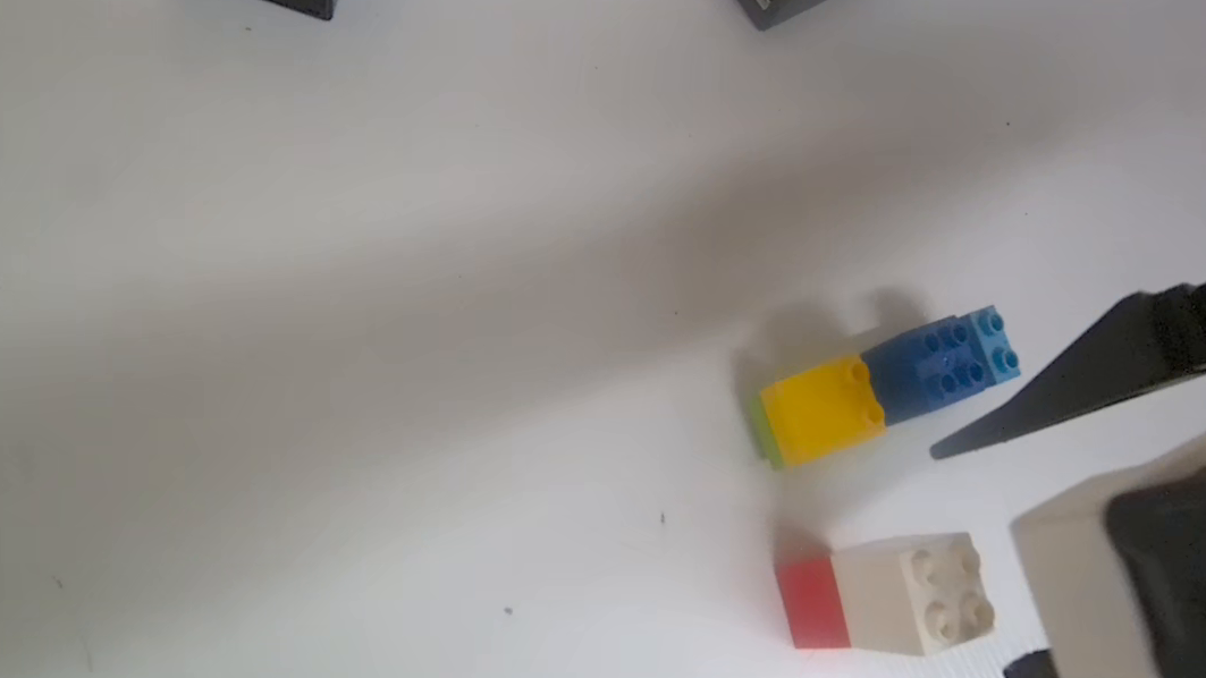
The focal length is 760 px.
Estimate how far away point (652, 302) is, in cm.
33.1
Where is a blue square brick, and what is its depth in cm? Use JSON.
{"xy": [942, 361], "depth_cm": 30.3}
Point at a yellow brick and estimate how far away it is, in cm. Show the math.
Position in the image: (820, 408)
Opposite edges: (771, 430), (872, 392)
Size in the image = √((872 - 771)² + (430 - 392)²) = 108 px
Actual size ≈ 4.2 cm
Depth = focal length × actual size / size in the image = 760 × 4.2 / 108 = 29.6 cm
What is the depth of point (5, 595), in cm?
22.6
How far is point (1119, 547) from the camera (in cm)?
12.0
